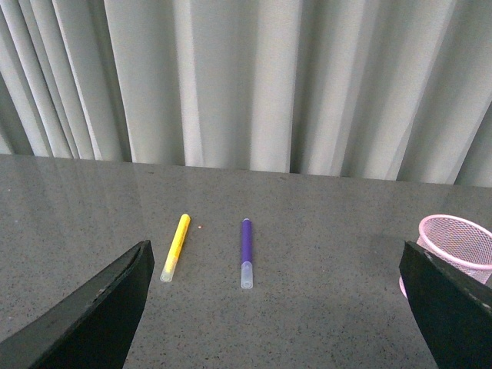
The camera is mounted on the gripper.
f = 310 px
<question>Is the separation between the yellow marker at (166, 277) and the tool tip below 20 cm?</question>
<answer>No.</answer>
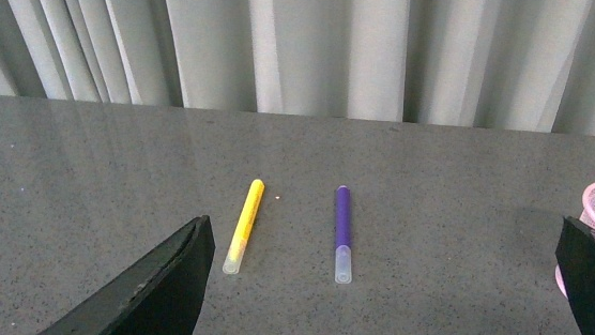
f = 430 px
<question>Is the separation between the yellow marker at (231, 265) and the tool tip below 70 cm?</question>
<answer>Yes.</answer>
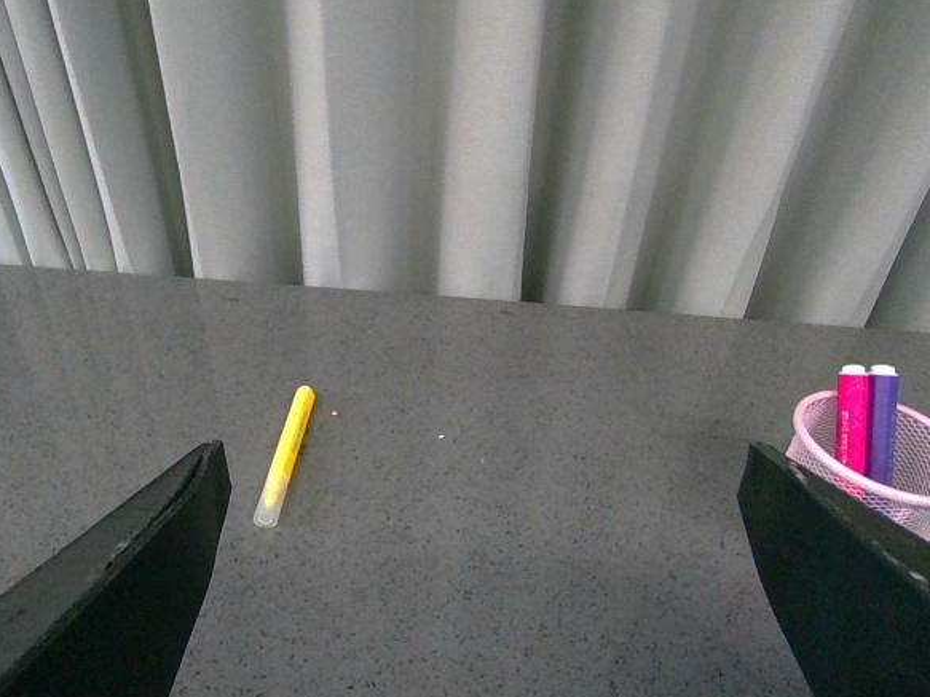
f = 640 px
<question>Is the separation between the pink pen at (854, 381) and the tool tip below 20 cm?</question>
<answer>No.</answer>
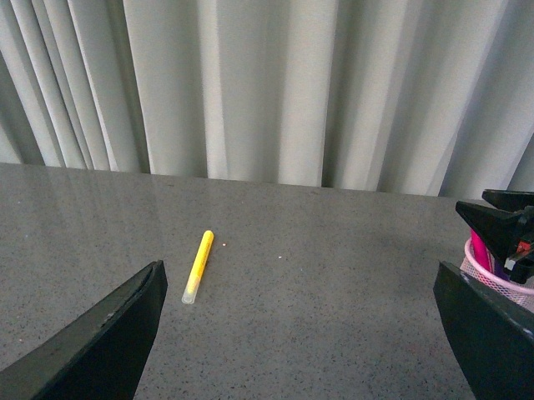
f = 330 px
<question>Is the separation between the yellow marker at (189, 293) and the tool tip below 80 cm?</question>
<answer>Yes.</answer>
